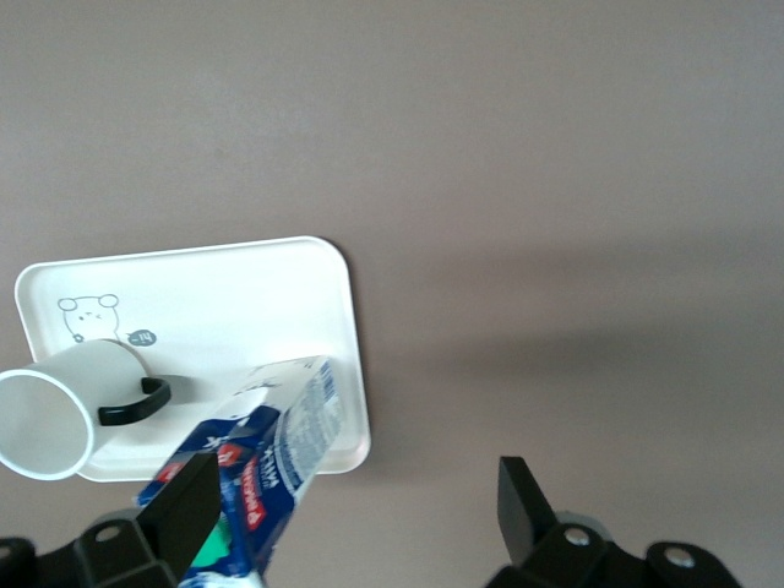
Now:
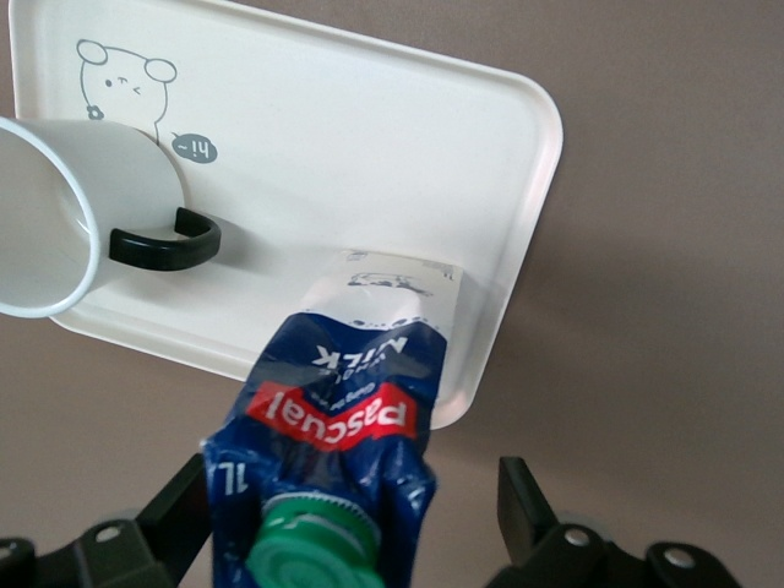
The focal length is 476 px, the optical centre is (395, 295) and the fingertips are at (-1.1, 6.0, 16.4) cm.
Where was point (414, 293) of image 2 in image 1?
[267, 388]
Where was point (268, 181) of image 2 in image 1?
[191, 343]
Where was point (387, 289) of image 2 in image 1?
[254, 391]
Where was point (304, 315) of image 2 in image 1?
[203, 422]
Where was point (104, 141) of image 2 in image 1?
[84, 356]
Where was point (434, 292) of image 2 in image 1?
[284, 382]
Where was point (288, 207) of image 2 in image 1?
[208, 354]
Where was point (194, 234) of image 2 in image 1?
[152, 391]
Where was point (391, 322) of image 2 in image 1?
[250, 410]
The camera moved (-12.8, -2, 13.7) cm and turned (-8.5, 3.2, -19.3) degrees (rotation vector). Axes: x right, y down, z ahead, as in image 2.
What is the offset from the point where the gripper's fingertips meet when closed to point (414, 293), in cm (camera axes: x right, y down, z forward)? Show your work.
In image 1: (267, 388)
Lens distortion: small
Corrected for the turn = (267, 388) rotated by (8.5, -3.2, 19.3) degrees = (228, 267)
Shift in x = 228 - 414 = -186 px
Pixels from centre = 228 - 395 = -167 px
Depth = (focal length × move right - pixels from centre × move ahead) / shift = (476 × (-12.8) - (-167) × 13.7) / (-186) = (-6092.8 - (-2287.9)) / (-186) = -3804.9 / (-186) = 20.5 cm
Right of the camera = (x - centre x) × depth / focal length = (414 - 395) × 20.5 / 476 = 0.8 cm
Down from the camera = (y - centre y) × depth / focal length = (293 - 295) × 20.5 / 476 = -0.1 cm
Offset = (right, down, depth) - fingertips = (0.8, -0.1, 20.5) - (-1.1, 6.0, 16.4) = (1.9, -6.1, 4.1) cm
Between the fingers? no
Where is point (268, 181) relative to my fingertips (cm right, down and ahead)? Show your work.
In image 1: (191, 343)
Lens distortion: small
Corrected for the turn = (191, 343) rotated by (8.5, -3.2, 19.3) degrees = (165, 197)
Shift in x = 165 - 268 = -103 px
Pixels from centre = 165 - 395 = -230 px
Depth = (focal length × move right - pixels from centre × move ahead) / shift = (476 × (-12.8) - (-230) × 13.7) / (-103) = (-6092.8 - (-3151)) / (-103) = -2941.8 / (-103) = 28.6 cm
Right of the camera = (x - centre x) × depth / focal length = (268 - 395) × 28.6 / 476 = -7.6 cm
Down from the camera = (y - centre y) × depth / focal length = (181 - 295) × 28.6 / 476 = -6.8 cm
Offset = (right, down, depth) - fingertips = (-7.6, -6.8, 28.6) - (-1.1, 6.0, 16.4) = (-6.5, -12.8, 12.2) cm
Between the fingers? no
